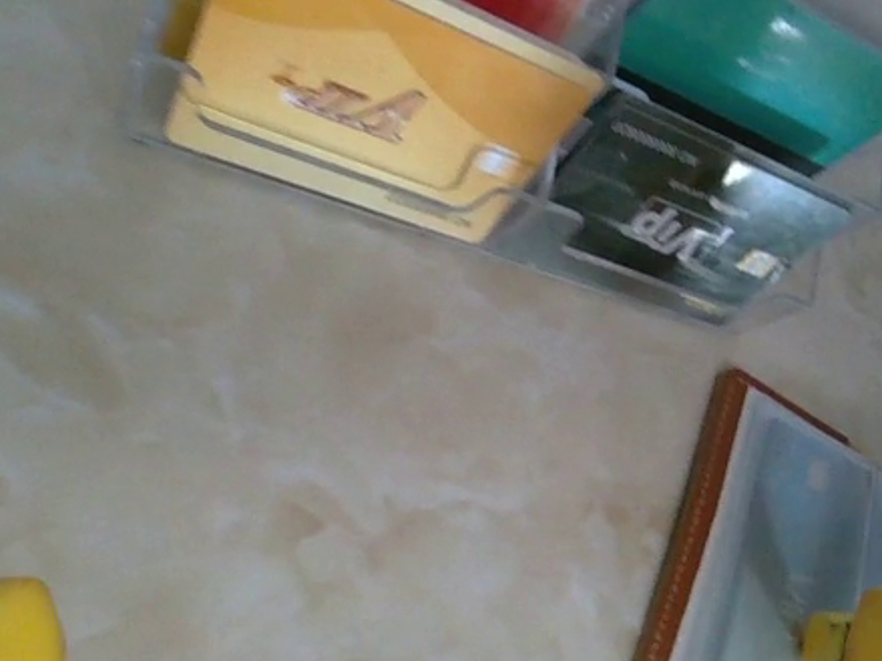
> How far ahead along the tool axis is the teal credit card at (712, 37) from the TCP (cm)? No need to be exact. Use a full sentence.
The axial distance from the jaws to the teal credit card at (712, 37) is 13cm.
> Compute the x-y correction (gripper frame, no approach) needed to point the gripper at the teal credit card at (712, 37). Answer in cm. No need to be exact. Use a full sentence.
To center the teal credit card at (712, 37) on the tool axis, the gripper moves 6cm right and 5cm up.
